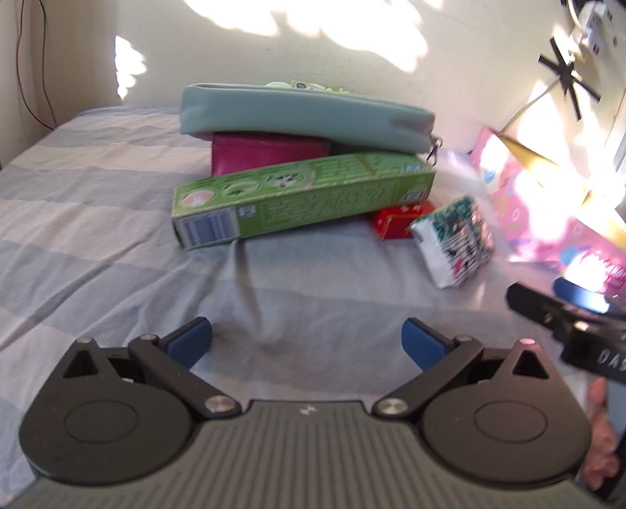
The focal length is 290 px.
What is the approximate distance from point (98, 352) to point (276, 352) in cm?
9.4

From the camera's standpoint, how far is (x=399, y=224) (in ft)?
0.728

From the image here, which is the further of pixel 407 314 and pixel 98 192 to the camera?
pixel 98 192

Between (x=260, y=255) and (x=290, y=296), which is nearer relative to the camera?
(x=290, y=296)

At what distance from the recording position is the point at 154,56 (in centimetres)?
33.7

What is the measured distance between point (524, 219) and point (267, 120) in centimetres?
26.0

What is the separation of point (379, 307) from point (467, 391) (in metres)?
0.120

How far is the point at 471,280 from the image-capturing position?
0.694ft

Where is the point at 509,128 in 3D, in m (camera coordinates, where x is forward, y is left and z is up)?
(0.418, -0.385, 0.237)

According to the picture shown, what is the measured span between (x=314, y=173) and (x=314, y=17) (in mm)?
303

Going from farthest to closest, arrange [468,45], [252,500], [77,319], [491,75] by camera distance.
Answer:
[491,75], [468,45], [77,319], [252,500]

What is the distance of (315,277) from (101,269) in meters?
0.146

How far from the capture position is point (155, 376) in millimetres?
70

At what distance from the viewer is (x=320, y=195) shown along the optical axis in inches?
7.65

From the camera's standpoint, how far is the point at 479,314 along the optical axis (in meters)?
0.187

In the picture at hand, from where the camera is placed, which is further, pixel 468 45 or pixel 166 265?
pixel 468 45

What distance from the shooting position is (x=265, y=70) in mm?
376

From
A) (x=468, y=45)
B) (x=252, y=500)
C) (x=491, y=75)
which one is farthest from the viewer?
(x=491, y=75)

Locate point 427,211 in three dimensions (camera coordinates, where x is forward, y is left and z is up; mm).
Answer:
(228, -101, 35)

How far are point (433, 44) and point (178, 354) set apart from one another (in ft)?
1.615

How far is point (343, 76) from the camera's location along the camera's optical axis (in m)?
0.384

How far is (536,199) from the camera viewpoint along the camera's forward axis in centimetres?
21.8

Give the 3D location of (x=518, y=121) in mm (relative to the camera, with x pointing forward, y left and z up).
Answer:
(406, -404, 250)
